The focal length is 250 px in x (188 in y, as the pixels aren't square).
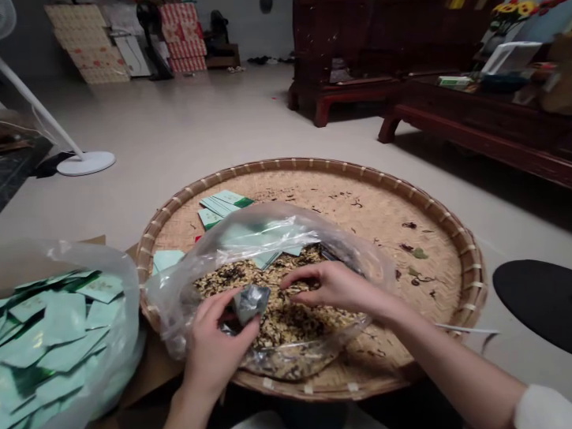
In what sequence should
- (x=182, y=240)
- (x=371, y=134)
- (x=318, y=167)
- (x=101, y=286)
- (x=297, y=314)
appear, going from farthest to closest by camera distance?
(x=371, y=134)
(x=318, y=167)
(x=182, y=240)
(x=101, y=286)
(x=297, y=314)

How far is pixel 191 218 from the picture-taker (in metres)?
0.661

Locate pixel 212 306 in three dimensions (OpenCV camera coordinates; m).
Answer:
(-0.096, 0.154, 0.331)

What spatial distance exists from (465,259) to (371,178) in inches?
13.20

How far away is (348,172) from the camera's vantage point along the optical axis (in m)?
0.738

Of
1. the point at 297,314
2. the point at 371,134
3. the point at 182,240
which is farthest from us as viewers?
the point at 371,134

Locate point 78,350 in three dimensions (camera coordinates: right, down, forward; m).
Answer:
(-0.314, 0.270, 0.384)

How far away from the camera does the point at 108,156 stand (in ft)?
5.132

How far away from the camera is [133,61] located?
11.104ft

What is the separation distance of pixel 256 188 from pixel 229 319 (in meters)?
0.464

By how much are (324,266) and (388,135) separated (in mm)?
1849

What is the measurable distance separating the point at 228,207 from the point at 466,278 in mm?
536

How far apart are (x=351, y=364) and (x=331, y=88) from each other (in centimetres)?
205.1

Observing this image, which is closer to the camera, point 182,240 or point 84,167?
point 182,240

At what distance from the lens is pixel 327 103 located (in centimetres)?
179.1

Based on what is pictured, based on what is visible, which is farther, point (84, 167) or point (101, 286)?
point (84, 167)

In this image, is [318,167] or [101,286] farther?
[318,167]

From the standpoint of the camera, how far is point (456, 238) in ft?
1.796

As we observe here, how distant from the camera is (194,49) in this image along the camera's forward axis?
3.721 metres

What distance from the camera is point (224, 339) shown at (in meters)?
0.307

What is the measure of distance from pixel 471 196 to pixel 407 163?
448 mm

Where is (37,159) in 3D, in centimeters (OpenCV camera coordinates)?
(-182.9, -53.0, 161.5)

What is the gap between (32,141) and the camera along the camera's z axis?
165.3 cm
